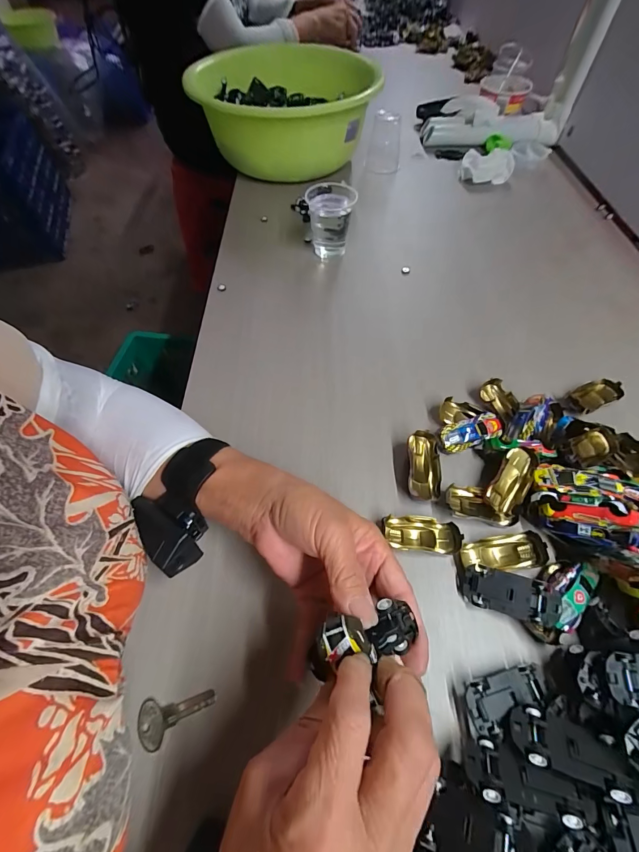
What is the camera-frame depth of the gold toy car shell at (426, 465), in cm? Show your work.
Edges: (423, 430), (424, 501)
Real size across the line of sight ~ 6.4 cm
Apparent size = sqrt((424 - 423)**2 + (501 - 430)**2) = 71 px
Focal length ~ 350 px
Distance from the camera = focal length * real size / apparent size = 350 * 6.4 / 71 = 31.5 cm
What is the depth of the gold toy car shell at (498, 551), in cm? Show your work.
Edges: (458, 559), (547, 548)
Real size across the line of sight ~ 7.3 cm
Apparent size = sqrt((547 - 458)**2 + (559 - 548)**2) = 90 px
Distance from the camera = focal length * real size / apparent size = 350 * 7.3 / 90 = 28.4 cm
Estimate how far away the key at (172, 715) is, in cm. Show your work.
Edges: (143, 749), (214, 689)
Real size across the line of sight ~ 6.4 cm
Apparent size = sqrt((214 - 143)**2 + (749 - 689)**2) = 93 px
Distance from the camera = focal length * real size / apparent size = 350 * 6.4 / 93 = 24.1 cm
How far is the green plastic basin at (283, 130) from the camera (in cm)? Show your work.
Edges: (182, 82), (384, 82)
Real size across the line of sight ~ 34.1 cm
Apparent size = 384 - 182 = 202 px
Distance from the camera = focal length * real size / apparent size = 350 * 34.1 / 202 = 59.1 cm
